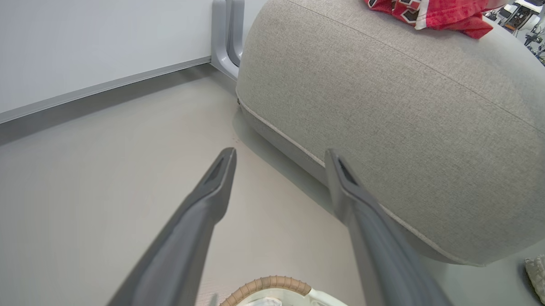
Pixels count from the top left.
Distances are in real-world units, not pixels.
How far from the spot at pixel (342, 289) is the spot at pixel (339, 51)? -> around 40.8 centimeters
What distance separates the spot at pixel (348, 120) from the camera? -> around 34.9 centimeters
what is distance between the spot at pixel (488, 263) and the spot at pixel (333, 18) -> around 46.5 centimeters
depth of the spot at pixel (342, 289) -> around 39.0 centimeters
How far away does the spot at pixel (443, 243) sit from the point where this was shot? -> around 33.6 centimeters
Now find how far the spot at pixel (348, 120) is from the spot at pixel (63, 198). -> around 51.4 centimeters
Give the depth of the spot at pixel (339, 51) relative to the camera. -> around 32.9 centimeters
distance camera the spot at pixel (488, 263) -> around 33.1 centimeters
